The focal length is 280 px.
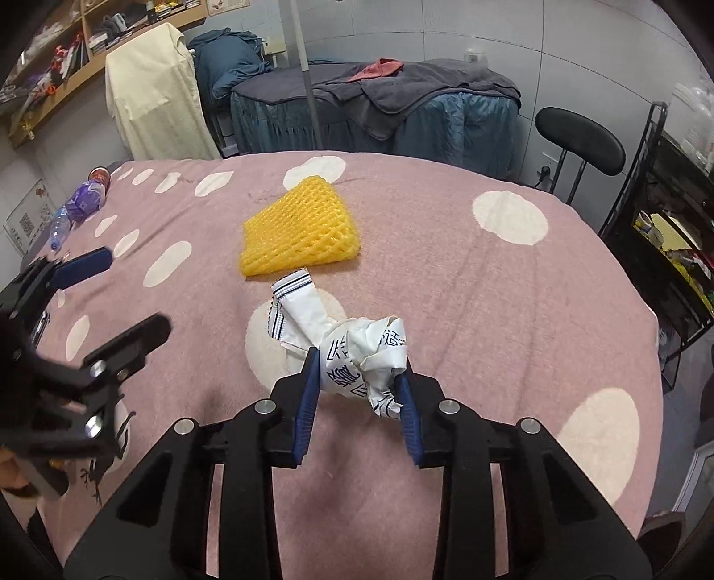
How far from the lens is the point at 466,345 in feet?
0.466

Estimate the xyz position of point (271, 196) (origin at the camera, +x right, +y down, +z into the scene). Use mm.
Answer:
(-90, -97, 266)

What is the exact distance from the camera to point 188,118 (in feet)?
3.050

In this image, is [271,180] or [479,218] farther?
[271,180]

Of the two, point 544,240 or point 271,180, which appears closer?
point 544,240

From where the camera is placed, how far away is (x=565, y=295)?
140mm

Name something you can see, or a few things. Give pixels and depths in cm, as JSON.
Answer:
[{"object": "crumpled white wrapper", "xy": [357, 353], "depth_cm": 10.2}]

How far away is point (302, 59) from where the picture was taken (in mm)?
390

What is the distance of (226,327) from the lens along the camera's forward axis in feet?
0.578

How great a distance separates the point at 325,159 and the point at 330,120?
15.42 inches

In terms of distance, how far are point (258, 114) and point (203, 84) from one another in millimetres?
936

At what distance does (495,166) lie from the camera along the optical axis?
736mm

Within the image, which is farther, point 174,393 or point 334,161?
point 334,161

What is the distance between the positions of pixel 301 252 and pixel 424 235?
0.087 meters

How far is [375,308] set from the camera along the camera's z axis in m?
0.168

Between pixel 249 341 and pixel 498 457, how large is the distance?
154 mm

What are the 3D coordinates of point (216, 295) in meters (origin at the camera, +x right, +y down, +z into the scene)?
(-0.111, 0.005, 0.196)

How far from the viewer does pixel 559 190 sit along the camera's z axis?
2.386 feet
